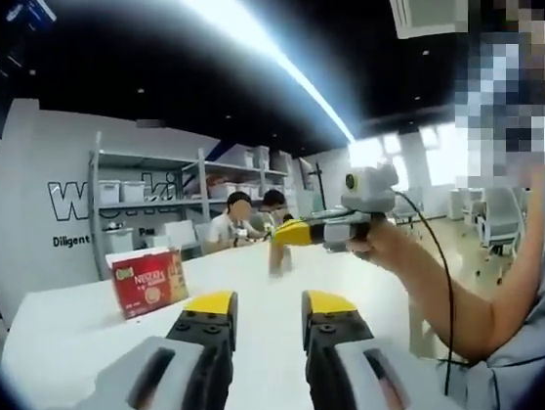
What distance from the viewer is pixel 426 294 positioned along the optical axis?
21.8 cm

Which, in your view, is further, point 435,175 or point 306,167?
point 435,175

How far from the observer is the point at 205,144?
142.92 inches

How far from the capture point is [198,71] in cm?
198.1

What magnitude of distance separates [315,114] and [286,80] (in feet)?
4.528

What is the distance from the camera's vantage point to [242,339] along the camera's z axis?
35.5 centimetres

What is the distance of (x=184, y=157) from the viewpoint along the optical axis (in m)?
3.168

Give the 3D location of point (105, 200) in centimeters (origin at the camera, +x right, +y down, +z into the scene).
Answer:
(-168.6, -3.3, 158.1)

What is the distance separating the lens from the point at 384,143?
4350mm

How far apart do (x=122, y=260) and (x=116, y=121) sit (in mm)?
2775

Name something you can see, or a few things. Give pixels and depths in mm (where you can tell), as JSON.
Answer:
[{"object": "white table", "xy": [68, 338]}, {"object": "red coffee box", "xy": [148, 282], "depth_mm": 489}]

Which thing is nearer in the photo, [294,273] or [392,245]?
[392,245]

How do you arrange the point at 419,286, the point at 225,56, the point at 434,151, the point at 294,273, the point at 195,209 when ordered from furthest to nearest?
the point at 434,151 → the point at 195,209 → the point at 225,56 → the point at 294,273 → the point at 419,286

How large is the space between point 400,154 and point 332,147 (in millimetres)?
1794

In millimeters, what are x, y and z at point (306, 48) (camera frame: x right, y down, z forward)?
(379, -1791, 1845)

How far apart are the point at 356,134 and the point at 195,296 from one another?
5.115 m

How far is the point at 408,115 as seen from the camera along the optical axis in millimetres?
3664

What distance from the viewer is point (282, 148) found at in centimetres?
520.6
